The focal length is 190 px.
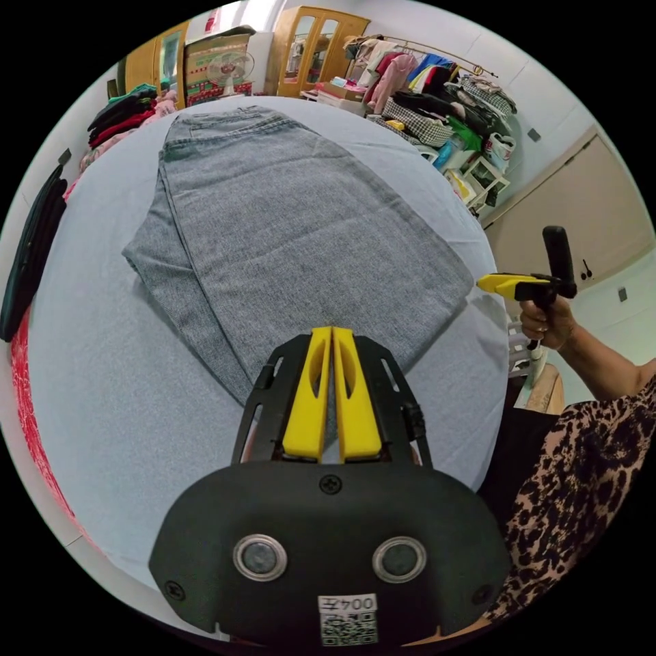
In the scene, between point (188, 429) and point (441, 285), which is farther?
point (441, 285)

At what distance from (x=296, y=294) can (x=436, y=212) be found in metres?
0.29

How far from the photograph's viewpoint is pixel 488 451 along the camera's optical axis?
0.643 ft

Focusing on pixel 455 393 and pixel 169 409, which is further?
pixel 455 393

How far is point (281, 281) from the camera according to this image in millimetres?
160

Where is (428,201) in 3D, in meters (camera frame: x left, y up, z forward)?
(-0.170, 0.233, 0.266)

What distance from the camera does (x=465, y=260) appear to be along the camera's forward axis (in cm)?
25.4

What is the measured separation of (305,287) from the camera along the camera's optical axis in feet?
0.54

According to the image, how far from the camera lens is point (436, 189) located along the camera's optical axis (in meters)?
0.29

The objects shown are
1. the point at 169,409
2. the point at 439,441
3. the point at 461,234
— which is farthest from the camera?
the point at 461,234

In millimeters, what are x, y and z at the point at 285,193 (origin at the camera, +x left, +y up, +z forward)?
(52, 162, 183)

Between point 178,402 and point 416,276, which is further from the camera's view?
point 416,276

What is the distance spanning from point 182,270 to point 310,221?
0.14 metres

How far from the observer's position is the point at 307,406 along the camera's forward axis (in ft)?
0.25

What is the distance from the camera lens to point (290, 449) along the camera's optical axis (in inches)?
2.39

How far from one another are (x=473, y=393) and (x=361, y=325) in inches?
7.06

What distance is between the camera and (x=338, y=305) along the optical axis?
0.17 meters

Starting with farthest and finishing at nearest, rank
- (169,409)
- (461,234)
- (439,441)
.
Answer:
1. (461,234)
2. (439,441)
3. (169,409)

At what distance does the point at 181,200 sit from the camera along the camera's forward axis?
0.472 ft

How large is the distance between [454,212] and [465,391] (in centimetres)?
32.7

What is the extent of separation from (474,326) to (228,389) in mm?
299

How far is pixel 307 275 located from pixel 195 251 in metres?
0.11

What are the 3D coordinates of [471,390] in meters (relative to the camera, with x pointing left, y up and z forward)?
(-0.177, -0.070, 0.201)
